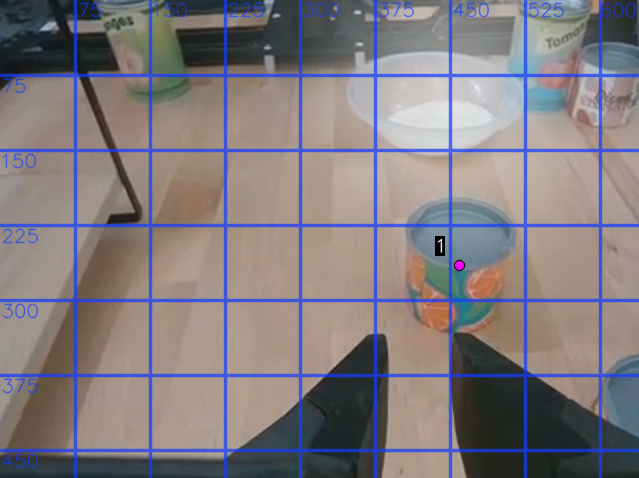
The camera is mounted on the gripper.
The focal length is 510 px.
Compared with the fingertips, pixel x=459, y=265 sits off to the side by 3.9 cm to the right.
